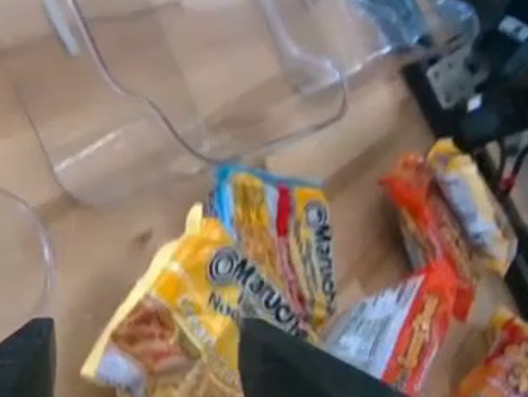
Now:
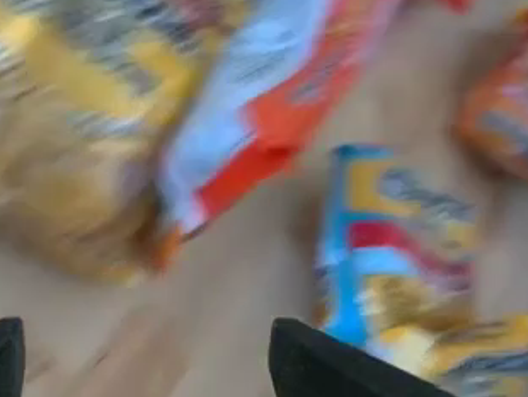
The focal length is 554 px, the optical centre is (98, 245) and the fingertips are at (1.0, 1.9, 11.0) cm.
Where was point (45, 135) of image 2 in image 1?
[213, 387]
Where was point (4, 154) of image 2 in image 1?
[195, 395]
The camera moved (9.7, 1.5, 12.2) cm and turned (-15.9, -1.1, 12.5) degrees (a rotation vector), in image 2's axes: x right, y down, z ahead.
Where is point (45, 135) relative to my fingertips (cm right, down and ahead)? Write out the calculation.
In image 1: (213, 387)
Lens distortion: small
With the camera's turn undone = (213, 387) rotated by (15.9, 1.1, -12.5) degrees = (232, 203)
Parallax in x = 232 − 45 = 187 px
Pixels from centre = 232 − 98 = 134 px
Depth = (focal length × move right − pixels from centre × move ahead) ÷ parallax = (554 × 9.7 − 134 × 12.2) ÷ 187 = (5373.8 − 1634.8) ÷ 187 = 3739 ÷ 187 = 20.0 cm
Right of the camera = (x − centre x) × depth ÷ focal length = (45 − 98) × 20.0 ÷ 554 = -1.9 cm
Down from the camera = (y − centre y) × depth ÷ focal length = (135 − 245) × 20.0 ÷ 554 = -4.0 cm
From the fingertips = (right, down, depth) − fingertips = (-1.9, -4.0, 20.0) − (1.0, 1.9, 11.0) = (-2.9, -5.9, 9.0) cm
Between the fingers? no
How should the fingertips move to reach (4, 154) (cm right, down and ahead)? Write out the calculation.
In image 1: (195, 395)
Lens distortion: small
With the camera's turn undone = (195, 395) rotated by (15.9, 1.1, -12.5) degrees = (216, 214)
Parallax in x = 216 − 4 = 212 px
Pixels from centre = 216 − 98 = 118 px
Depth = (focal length × move right − pixels from centre × move ahead) ÷ parallax = (554 × 9.7 − 118 × 12.2) ÷ 212 = (5373.8 − 1439.6) ÷ 212 = 3934.2 ÷ 212 = 18.6 cm
Right of the camera = (x − centre x) × depth ÷ focal length = (4 − 98) × 18.6 ÷ 554 = -3.2 cm
Down from the camera = (y − centre y) × depth ÷ focal length = (154 − 245) × 18.6 ÷ 554 = -3.1 cm
From the fingertips = (right, down, depth) − fingertips = (-3.2, -3.1, 18.6) − (1.0, 1.9, 11.0) = (-4.2, -5.0, 7.6) cm
Between the fingers? no
